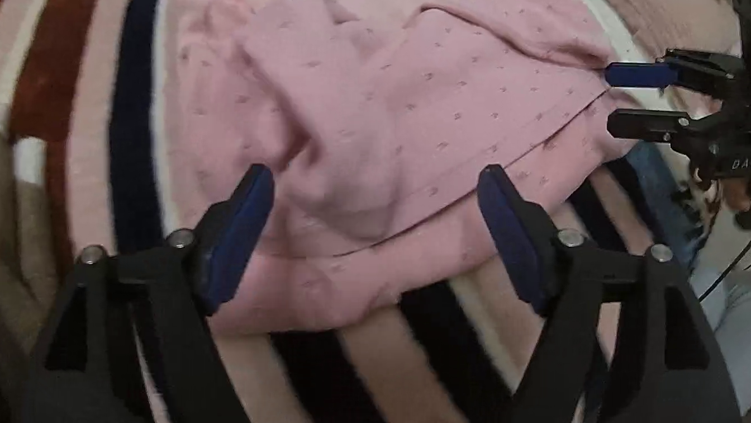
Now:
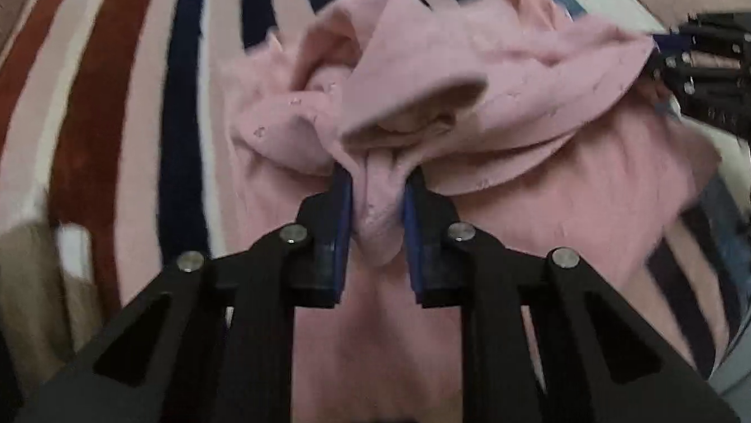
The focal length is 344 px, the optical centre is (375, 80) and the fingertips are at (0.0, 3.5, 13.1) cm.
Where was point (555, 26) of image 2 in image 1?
out of view
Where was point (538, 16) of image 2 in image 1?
out of view
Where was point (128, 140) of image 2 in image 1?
[87, 63]
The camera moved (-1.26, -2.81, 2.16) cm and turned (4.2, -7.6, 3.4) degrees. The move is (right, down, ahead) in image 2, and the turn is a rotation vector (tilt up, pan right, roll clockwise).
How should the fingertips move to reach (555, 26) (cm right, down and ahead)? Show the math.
Same point in image 1: out of view, so can't triangulate
Depth ≈ 28.2 cm
Right of the camera ≈ 16.5 cm
Down from the camera ≈ -4.9 cm
From the fingertips = (right, down, depth) - fingertips = (16.5, -4.9, 28.2) - (0.0, 3.5, 13.1) = (16.5, -8.4, 15.1) cm
Is that point where the fingertips would close? no
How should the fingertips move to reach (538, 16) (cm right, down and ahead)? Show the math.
Same point in image 1: out of view, so can't triangulate
Depth ≈ 29.1 cm
Right of the camera ≈ 15.3 cm
Down from the camera ≈ -5.9 cm
From the fingertips = (right, down, depth) - fingertips = (15.3, -5.9, 29.1) - (0.0, 3.5, 13.1) = (15.3, -9.4, 16.0) cm
Is that point where the fingertips would close? no
